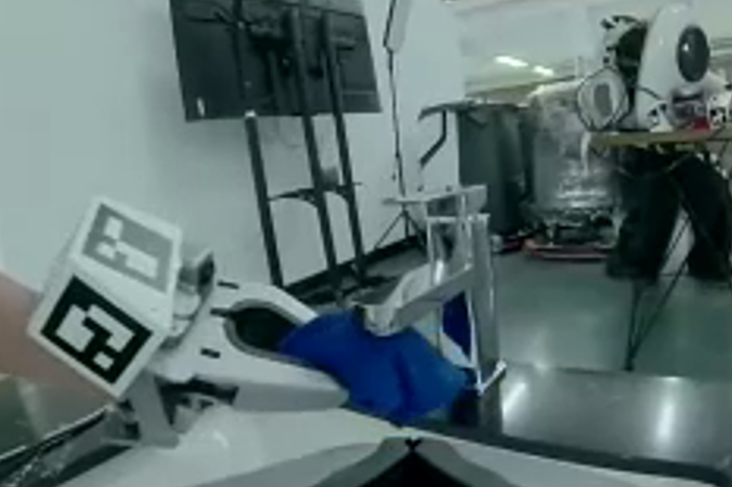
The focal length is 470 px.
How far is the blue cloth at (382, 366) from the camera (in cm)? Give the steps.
Actual size ≈ 10.3 cm
Edge pixels: (315, 318), (442, 410)
Apparent size = √((442 - 315)² + (410 - 318)²) = 157 px
Distance from the camera = focal length · actual size / apparent size = 470 · 10.3 / 157 = 30.8 cm
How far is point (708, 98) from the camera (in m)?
1.206
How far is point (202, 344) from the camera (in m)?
0.261
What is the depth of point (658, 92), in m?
1.340
